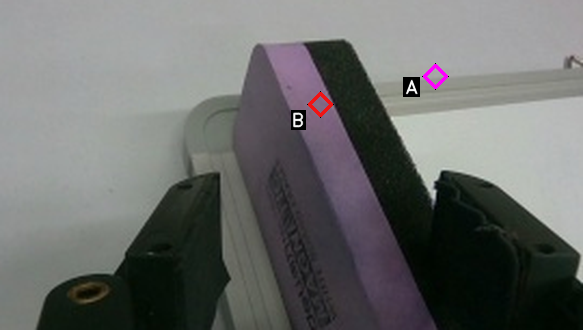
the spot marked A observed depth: 232 mm
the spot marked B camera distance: 124 mm
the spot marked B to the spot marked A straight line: 128 mm
